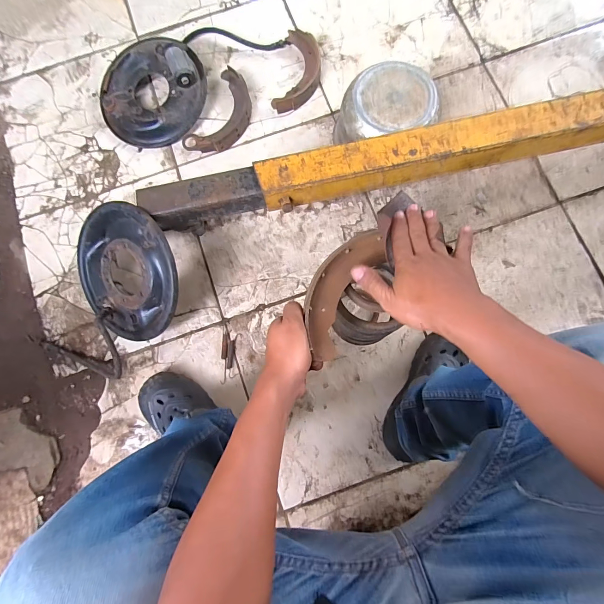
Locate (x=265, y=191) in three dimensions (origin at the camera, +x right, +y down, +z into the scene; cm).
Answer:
(-6.7, -20.3, 60.5)

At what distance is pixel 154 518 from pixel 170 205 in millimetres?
493

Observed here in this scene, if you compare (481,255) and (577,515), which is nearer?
(577,515)

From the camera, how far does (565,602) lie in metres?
0.28

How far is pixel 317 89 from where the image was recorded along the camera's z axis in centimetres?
81.8

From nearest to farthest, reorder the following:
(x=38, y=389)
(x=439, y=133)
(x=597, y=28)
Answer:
(x=439, y=133)
(x=38, y=389)
(x=597, y=28)

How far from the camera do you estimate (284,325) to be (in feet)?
1.17

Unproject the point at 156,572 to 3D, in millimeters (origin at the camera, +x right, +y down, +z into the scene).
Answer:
(-115, 214, 261)

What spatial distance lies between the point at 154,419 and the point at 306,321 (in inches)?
18.29

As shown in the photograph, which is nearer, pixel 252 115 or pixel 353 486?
pixel 353 486

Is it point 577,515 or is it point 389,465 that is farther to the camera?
point 389,465

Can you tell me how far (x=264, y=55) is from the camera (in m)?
0.84

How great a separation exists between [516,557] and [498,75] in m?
0.97

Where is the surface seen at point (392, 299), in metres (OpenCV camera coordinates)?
(0.096, -0.002, 0.351)

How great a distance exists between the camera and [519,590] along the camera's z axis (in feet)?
0.94

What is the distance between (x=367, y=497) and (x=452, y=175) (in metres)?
0.72

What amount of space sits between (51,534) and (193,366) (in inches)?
17.72

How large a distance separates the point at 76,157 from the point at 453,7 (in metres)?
1.02

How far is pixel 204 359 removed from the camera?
0.72 meters

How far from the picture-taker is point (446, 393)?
19.04 inches

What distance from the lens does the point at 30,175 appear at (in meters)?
0.82

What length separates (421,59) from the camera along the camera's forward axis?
821 millimetres

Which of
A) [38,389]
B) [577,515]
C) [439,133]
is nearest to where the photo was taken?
[577,515]
